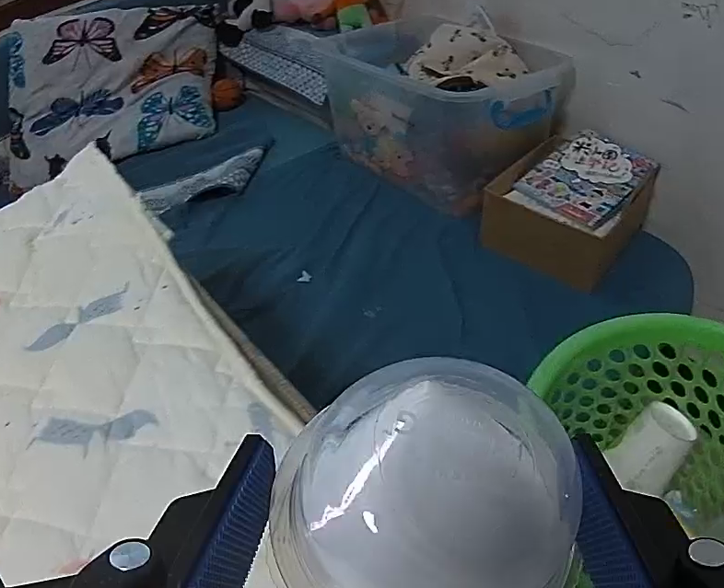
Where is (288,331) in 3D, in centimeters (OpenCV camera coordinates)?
(-10.5, 5.4, 81.1)

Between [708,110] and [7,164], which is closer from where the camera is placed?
[708,110]

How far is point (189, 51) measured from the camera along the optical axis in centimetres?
140.8

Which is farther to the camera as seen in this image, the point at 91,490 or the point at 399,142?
the point at 399,142

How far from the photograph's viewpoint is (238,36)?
4.785 ft

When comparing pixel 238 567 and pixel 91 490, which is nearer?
pixel 238 567

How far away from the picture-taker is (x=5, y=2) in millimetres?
1416

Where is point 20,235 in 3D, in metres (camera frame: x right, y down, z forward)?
(-0.330, -0.057, 0.474)

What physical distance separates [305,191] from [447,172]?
0.291 m

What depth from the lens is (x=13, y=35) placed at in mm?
1200

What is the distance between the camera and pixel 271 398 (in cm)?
33.1

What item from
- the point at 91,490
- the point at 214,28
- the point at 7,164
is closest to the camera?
the point at 91,490

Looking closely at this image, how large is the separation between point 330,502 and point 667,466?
387 millimetres

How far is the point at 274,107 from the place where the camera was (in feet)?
4.717

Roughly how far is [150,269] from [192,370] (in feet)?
0.393

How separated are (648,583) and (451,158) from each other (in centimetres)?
90.3

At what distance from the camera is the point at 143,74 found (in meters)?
1.346

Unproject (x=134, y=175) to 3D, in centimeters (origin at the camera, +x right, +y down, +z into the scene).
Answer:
(-53.6, -27.5, 123.2)

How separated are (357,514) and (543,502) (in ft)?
0.134

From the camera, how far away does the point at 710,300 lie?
89.3 centimetres

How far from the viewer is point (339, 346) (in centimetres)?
78.1

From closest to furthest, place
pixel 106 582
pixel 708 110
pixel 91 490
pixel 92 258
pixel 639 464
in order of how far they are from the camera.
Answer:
pixel 106 582
pixel 91 490
pixel 639 464
pixel 92 258
pixel 708 110

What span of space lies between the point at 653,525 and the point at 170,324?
0.354 meters
